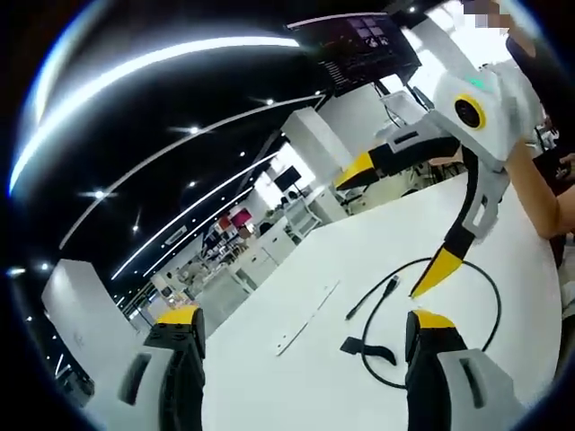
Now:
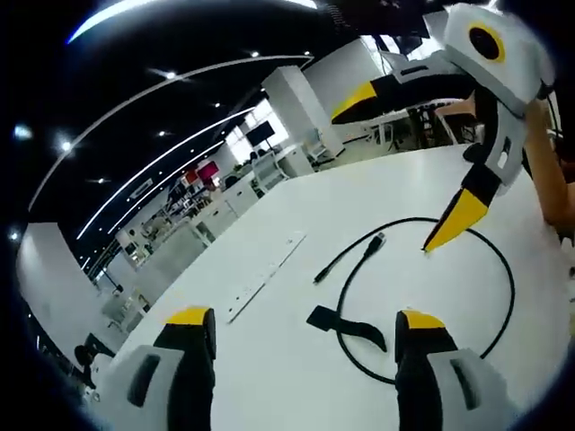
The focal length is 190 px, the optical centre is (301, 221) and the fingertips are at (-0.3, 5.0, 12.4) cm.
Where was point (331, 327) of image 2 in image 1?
[357, 351]
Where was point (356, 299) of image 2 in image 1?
[376, 329]
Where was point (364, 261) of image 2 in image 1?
[383, 300]
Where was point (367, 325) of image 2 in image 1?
[383, 348]
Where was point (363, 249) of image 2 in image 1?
[382, 290]
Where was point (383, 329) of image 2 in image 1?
[394, 351]
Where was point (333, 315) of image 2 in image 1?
[359, 343]
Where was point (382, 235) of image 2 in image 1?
[396, 277]
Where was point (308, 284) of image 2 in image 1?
[341, 321]
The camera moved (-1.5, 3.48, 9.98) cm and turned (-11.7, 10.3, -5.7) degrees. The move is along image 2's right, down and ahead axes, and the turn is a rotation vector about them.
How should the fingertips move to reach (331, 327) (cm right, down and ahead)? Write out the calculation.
In image 1: (357, 351)
Lens distortion: too large to triangulate
Depth by eye ~ 23.7 cm
Right of the camera ~ 4.1 cm
Down from the camera ~ 15.0 cm
From the fingertips = (right, down, depth) - fingertips = (4.1, 15.0, 23.7) - (-0.3, 5.0, 12.4) = (4.4, 10.0, 11.3) cm
Would the fingertips close on that exact spot? no
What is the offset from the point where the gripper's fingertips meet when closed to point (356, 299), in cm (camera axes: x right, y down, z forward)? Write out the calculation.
In image 1: (376, 329)
Lens distortion: too large to triangulate
Depth by eye ~ 25.7 cm
Right of the camera ~ 8.1 cm
Down from the camera ~ 11.5 cm
From the fingertips = (right, down, depth) - fingertips = (8.1, 11.5, 25.7) - (-0.3, 5.0, 12.4) = (8.4, 6.5, 13.3) cm
Would the fingertips close on that exact spot? no
